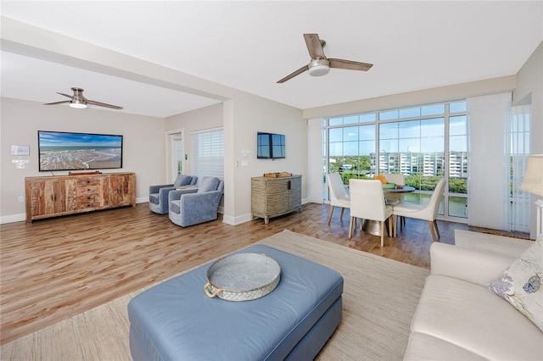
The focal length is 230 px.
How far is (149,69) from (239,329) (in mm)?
3282

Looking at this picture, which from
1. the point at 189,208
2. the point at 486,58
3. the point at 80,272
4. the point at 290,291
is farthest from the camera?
the point at 189,208

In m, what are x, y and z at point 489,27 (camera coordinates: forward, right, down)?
(2.33, 2.23, -1.56)

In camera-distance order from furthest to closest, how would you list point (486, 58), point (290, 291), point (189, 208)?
point (189, 208) → point (486, 58) → point (290, 291)

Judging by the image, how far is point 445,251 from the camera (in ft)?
5.31

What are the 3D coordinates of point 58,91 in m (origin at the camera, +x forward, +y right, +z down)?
(4.20, -3.93, -1.65)

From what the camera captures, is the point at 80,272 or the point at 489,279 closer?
the point at 489,279

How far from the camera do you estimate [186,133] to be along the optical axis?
241 inches

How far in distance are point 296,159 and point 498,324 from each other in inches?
200

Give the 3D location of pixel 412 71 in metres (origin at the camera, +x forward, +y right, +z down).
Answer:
(3.47, 2.15, -1.66)

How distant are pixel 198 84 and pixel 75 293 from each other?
10.1 ft

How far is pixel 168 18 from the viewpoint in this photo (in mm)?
2137

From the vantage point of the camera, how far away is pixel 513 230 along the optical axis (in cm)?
385

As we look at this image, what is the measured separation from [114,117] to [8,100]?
6.00 feet

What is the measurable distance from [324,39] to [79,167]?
616 cm

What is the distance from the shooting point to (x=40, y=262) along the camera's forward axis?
2764mm

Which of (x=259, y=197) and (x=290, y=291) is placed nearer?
(x=290, y=291)

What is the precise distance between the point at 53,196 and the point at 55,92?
2.08 metres

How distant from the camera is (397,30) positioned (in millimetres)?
2365

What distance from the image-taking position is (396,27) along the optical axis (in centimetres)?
232

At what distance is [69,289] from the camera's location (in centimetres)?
221

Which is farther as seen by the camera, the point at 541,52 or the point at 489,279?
the point at 541,52

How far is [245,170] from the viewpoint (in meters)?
4.60
